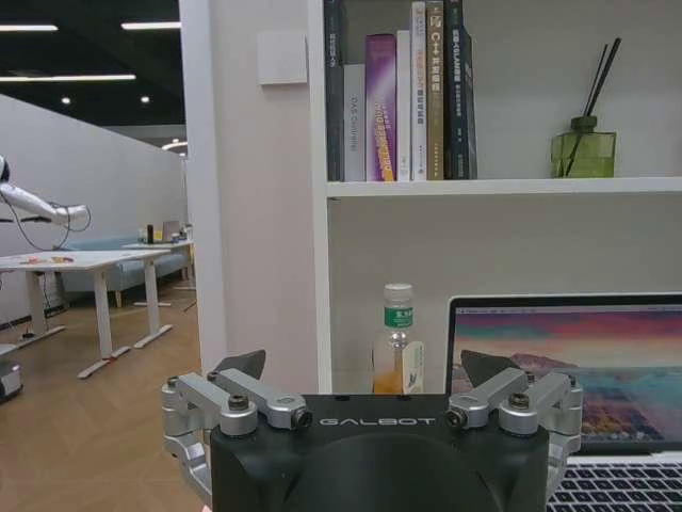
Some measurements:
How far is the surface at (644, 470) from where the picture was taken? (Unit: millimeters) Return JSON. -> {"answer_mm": 475}
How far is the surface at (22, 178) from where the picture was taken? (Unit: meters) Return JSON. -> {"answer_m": 3.577}
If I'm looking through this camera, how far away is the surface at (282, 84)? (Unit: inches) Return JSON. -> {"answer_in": 29.8}
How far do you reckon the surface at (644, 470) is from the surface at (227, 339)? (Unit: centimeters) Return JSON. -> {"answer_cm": 66.5}
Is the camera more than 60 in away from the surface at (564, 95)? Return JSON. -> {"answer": false}
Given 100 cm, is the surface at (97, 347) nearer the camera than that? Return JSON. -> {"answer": false}
